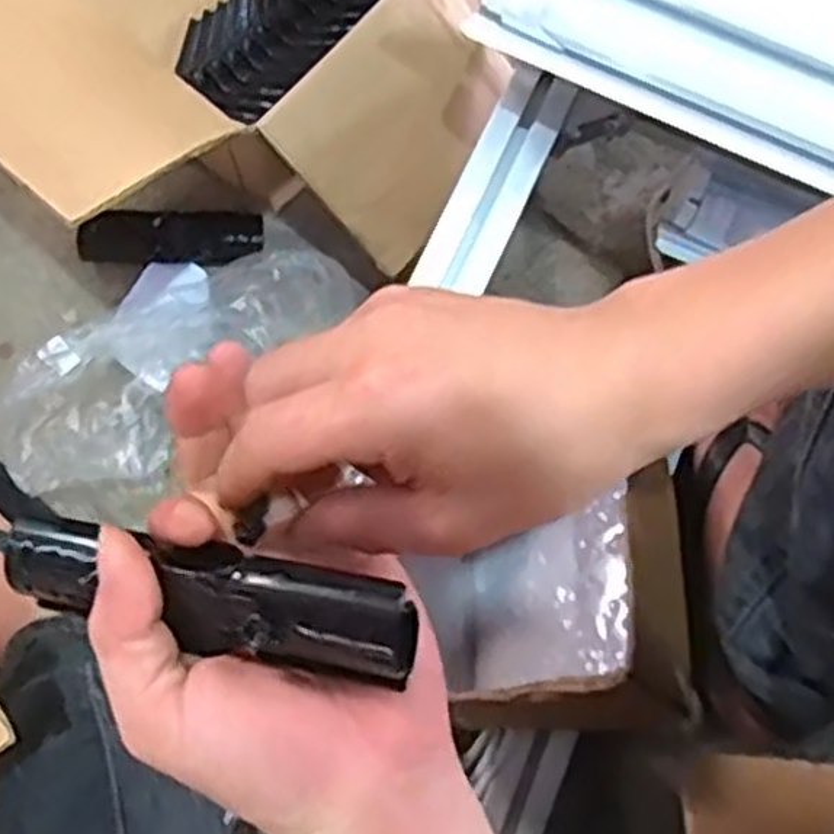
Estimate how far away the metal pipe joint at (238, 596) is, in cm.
30.9
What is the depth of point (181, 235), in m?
0.71
